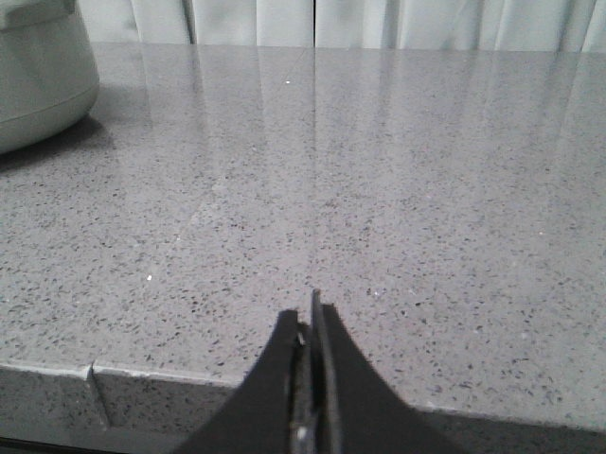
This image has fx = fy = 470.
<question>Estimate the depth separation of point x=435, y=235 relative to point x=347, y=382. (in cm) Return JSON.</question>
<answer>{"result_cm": 19.2}</answer>
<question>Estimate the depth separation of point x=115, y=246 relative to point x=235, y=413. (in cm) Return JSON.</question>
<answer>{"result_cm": 19.5}</answer>
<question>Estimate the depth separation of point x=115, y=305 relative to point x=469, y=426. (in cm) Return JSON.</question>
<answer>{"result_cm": 5.0}</answer>
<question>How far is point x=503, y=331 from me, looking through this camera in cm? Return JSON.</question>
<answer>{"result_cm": 20.6}</answer>
